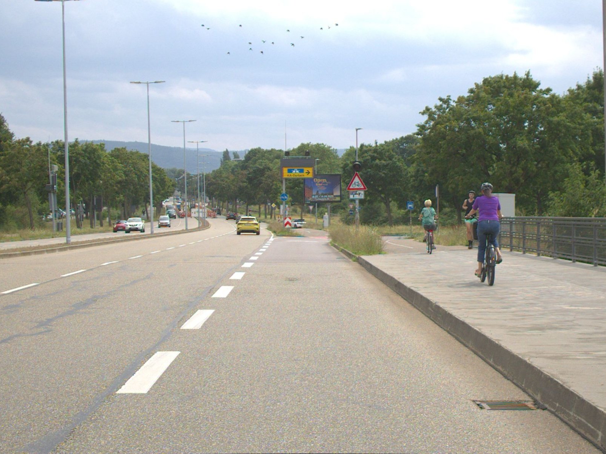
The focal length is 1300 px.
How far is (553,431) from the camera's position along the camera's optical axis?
9.25 m

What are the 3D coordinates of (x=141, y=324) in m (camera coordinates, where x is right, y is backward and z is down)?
(-2.12, -16.99, 1.27)

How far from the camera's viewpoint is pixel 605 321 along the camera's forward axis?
1499 centimetres

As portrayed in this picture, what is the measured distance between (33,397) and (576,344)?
5.37 meters

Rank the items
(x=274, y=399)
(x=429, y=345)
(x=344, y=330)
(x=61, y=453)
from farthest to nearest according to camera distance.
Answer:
(x=344, y=330) > (x=429, y=345) > (x=274, y=399) > (x=61, y=453)

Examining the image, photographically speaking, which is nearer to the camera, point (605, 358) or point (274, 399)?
point (274, 399)

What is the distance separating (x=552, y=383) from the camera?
10.3m

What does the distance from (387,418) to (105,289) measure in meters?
14.2

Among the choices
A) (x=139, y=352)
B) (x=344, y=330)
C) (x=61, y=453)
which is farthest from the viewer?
(x=344, y=330)

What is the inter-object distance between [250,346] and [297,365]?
1720 mm

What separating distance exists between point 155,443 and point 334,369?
427cm

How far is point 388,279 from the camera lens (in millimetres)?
27764

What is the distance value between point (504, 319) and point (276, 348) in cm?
297

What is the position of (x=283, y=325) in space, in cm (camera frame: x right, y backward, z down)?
(-25, -1712, 129)

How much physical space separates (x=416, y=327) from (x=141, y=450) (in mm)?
8884

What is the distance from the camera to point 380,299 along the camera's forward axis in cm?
2187

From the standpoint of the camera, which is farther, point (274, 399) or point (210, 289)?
point (210, 289)

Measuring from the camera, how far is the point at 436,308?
19095 millimetres

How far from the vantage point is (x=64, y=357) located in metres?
13.4

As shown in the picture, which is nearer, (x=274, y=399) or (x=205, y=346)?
(x=274, y=399)

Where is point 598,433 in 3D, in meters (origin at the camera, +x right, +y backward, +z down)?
(1.96, -8.62, 1.36)

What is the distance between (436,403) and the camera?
1044cm

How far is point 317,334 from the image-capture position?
52.3 feet
